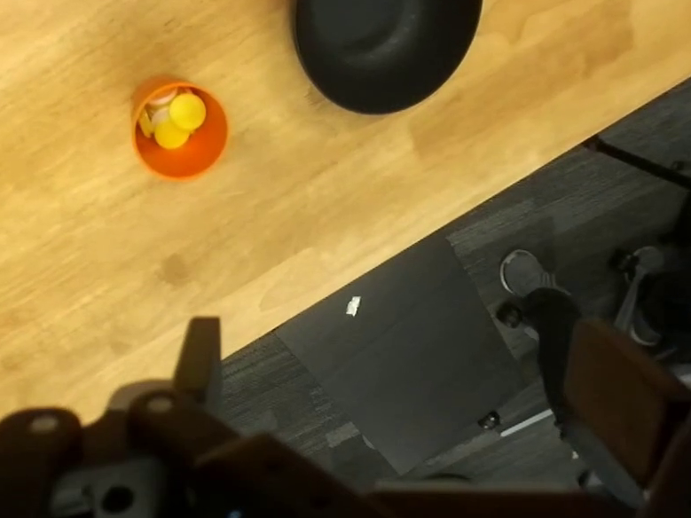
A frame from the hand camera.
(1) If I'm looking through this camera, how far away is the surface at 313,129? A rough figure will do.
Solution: about 634 millimeters
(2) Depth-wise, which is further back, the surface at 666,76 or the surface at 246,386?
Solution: the surface at 246,386
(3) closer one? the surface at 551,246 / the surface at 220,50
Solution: the surface at 220,50
